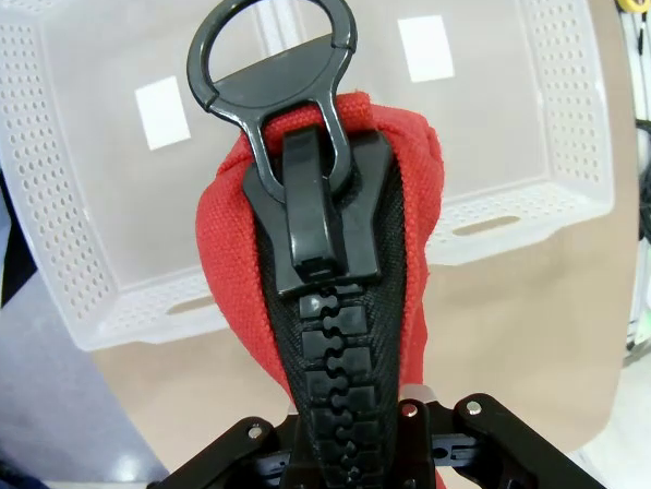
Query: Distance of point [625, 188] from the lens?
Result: Close to 12.7 in.
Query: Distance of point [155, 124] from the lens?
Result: Close to 11.0 in.
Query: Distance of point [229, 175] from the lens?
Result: Close to 3.6 in.
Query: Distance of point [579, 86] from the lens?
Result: Close to 9.3 in.
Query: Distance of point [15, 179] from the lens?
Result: Close to 8.6 in.
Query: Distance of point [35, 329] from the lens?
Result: Close to 53.1 in.
